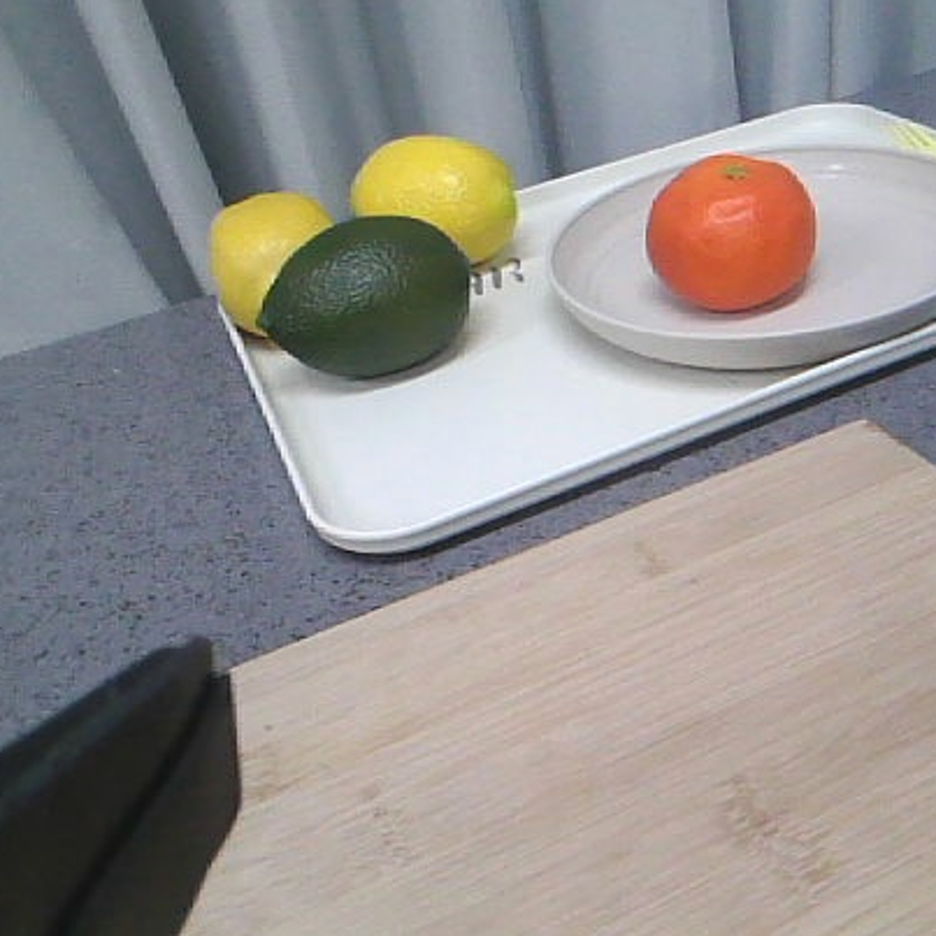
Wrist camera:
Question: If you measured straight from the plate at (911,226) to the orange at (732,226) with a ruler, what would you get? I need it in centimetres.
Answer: ~12.3 cm

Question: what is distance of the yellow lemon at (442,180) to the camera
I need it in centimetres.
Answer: About 52.6 cm from the camera.

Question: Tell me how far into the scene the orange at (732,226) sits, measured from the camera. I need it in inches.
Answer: About 17.8 in.

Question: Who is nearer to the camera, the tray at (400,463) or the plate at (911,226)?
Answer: The closer one is the tray.

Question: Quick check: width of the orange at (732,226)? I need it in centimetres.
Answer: Around 6.8 cm, I'd say.

